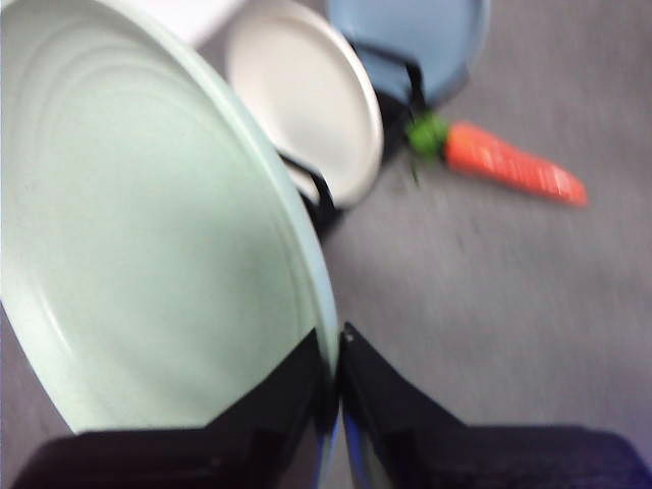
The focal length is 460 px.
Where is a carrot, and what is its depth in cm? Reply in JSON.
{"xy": [472, 152], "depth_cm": 45.3}
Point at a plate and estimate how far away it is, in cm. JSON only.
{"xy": [164, 269], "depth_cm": 17.6}
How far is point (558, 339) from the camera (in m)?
0.389
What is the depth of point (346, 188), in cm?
46.3
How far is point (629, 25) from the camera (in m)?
0.501
